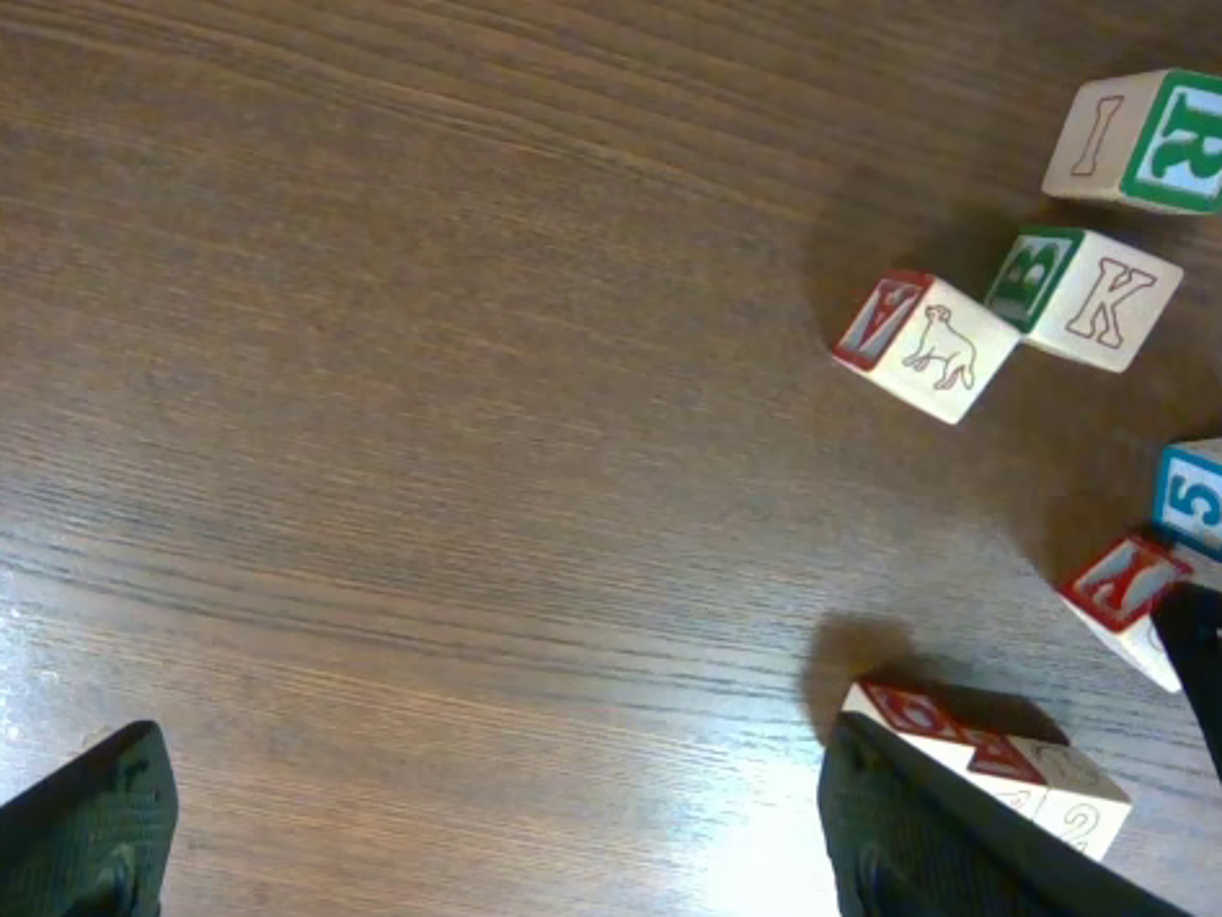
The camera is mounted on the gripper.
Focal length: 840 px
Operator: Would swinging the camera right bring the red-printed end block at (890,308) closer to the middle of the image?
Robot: yes
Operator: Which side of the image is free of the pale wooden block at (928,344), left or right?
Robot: left
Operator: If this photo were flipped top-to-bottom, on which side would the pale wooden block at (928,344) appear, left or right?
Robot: right
